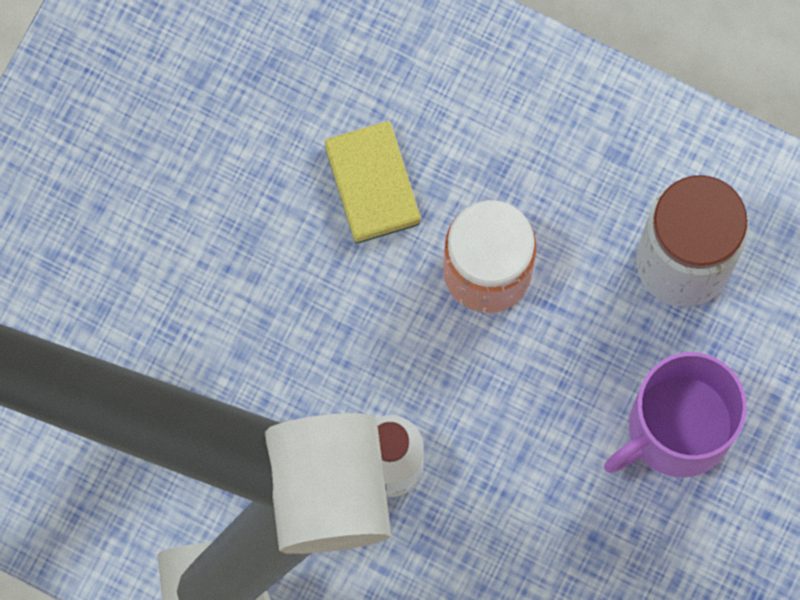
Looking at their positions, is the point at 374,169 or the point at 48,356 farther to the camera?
the point at 374,169

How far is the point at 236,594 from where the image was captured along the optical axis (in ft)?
6.537

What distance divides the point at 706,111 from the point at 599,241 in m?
0.144

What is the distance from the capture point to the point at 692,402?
238.2 cm

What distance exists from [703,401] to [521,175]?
0.241 meters

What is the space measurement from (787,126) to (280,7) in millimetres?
1062

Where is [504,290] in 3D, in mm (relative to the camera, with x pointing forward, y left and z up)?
(2318, -83, 8)

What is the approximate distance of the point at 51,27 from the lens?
8.050 feet

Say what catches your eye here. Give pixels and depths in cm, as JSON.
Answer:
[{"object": "mug", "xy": [684, 416], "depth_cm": 237.9}, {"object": "bottle", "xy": [400, 454], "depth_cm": 225.3}]

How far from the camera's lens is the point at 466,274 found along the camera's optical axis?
230.0 cm

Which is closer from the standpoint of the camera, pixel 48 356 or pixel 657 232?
pixel 48 356

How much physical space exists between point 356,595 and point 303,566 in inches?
1.92

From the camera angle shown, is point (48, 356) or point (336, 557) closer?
point (48, 356)

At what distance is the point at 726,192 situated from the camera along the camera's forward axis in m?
2.271

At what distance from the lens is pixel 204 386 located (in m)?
2.389

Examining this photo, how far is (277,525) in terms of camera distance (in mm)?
1705

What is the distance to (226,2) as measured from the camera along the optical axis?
96.77 inches

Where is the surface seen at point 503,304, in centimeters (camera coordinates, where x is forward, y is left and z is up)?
(237.2, -8.4, -0.4)
